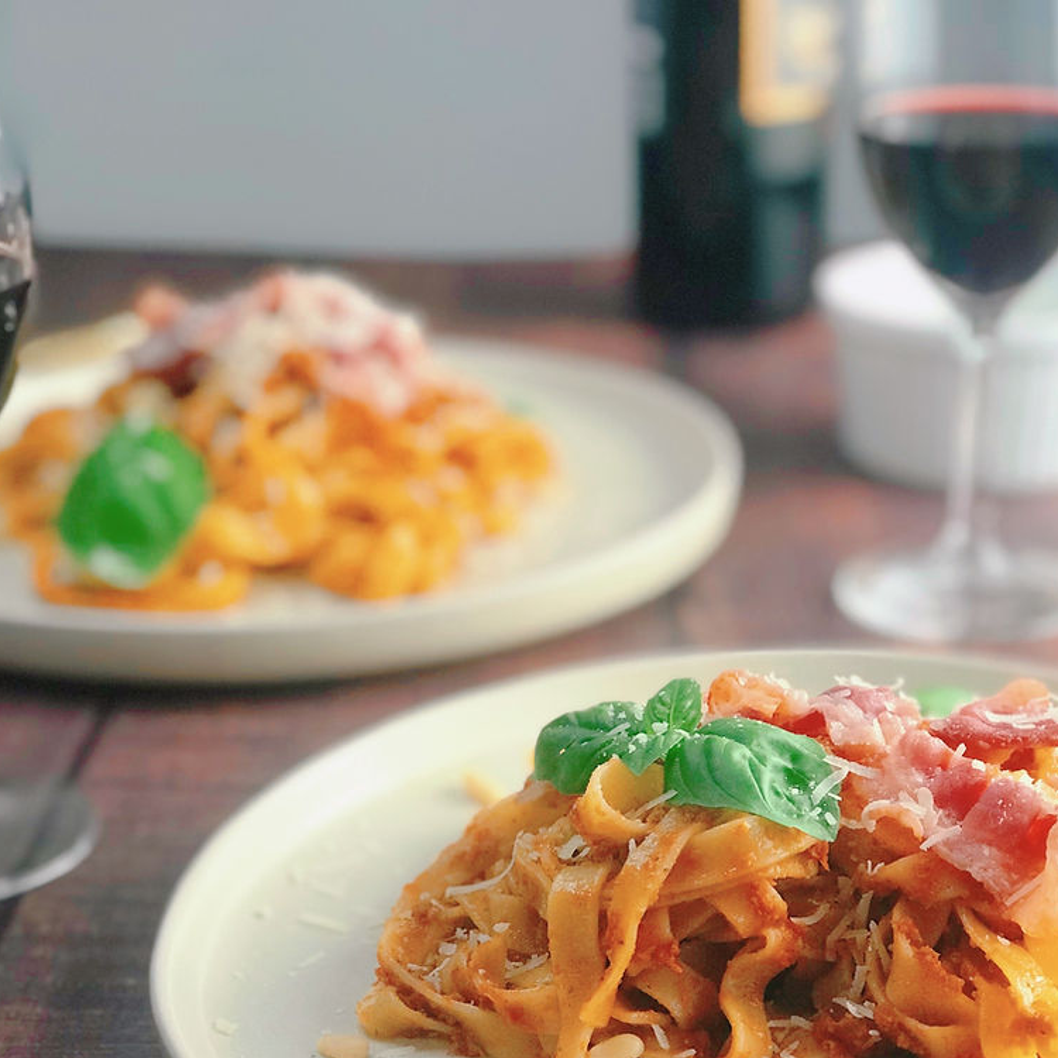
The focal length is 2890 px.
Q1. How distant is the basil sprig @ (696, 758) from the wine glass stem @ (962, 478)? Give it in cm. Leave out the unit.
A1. 29.9

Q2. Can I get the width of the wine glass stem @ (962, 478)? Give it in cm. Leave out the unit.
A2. 0.7

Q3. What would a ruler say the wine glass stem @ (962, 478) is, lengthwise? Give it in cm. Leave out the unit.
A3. 7.3

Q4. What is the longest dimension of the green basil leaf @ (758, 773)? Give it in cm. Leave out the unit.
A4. 3.3

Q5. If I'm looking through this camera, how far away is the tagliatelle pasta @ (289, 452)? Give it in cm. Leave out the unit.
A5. 81.0

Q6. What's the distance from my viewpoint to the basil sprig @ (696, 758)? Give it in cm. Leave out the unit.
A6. 54.9

